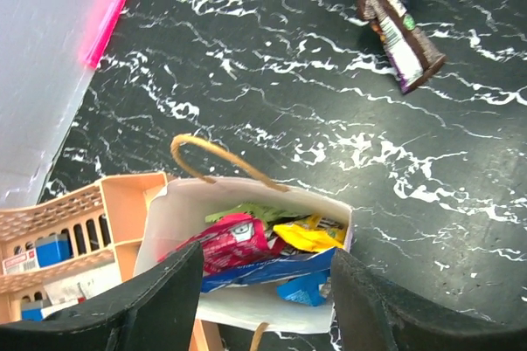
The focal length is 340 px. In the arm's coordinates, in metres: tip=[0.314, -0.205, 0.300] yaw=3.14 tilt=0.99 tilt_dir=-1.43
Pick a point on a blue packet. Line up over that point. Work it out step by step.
Blue packet: at (297, 265)
Going straight down, the gripper lands at: (302, 252)
Offset right in the picture ≈ -0.002 m
Offset up in the picture ≈ -0.010 m
Picture right, in the arm's axes = (cos(yaw), sin(yaw)) = (cos(3.14), sin(3.14)) = (-1.000, 0.002)
Picture up, in the arm's axes = (-sin(yaw), cos(yaw)) = (-0.002, -1.000)
Move = offset right * picture right + offset up * picture up = -0.002 * (-1.000, 0.002) + (-0.010) * (-0.002, -1.000) = (0.002, 0.010) m
Target = tip + move = (0.314, -0.205) + (0.002, 0.010) = (0.316, -0.195) m
Distance to move = sqrt(0.002^2 + 0.010^2) = 0.010 m
Lined up before the move (within 0.02 m)? 0.010 < 0.02, so yes
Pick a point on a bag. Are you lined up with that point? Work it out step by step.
Bag: at (179, 209)
Going straight down, the gripper lands at: (302, 252)
Offset right in the picture ≈ -0.098 m
Offset up in the picture ≈ 0.035 m
Picture right, in the arm's axes = (cos(yaw), sin(yaw)) = (cos(3.14), sin(3.14)) = (-1.000, 0.002)
Picture up, in the arm's axes = (-sin(yaw), cos(yaw)) = (-0.002, -1.000)
Move = offset right * picture right + offset up * picture up = -0.098 * (-1.000, 0.002) + 0.035 * (-0.002, -1.000) = (0.098, -0.035) m
Target = tip + move = (0.314, -0.205) + (0.098, -0.035) = (0.412, -0.240) m
Distance to move = sqrt(0.098^2 + (-0.035)^2) = 0.104 m
Lined up (within 0.02 m)? 0.104 >= 0.02, so no
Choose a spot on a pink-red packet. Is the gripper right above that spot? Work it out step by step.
Pink-red packet: at (235, 242)
Going straight down, the gripper lands at: (302, 252)
Offset right in the picture ≈ -0.055 m
Offset up in the picture ≈ 0.008 m
Picture right, in the arm's axes = (cos(yaw), sin(yaw)) = (cos(3.14), sin(3.14)) = (-1.000, 0.002)
Picture up, in the arm's axes = (-sin(yaw), cos(yaw)) = (-0.002, -1.000)
Move = offset right * picture right + offset up * picture up = -0.055 * (-1.000, 0.002) + 0.008 * (-0.002, -1.000) = (0.055, -0.008) m
Target = tip + move = (0.314, -0.205) + (0.055, -0.008) = (0.369, -0.213) m
Distance to move = sqrt(0.055^2 + (-0.008)^2) = 0.056 m
Lined up (within 0.02 m)? 0.056 >= 0.02, so no
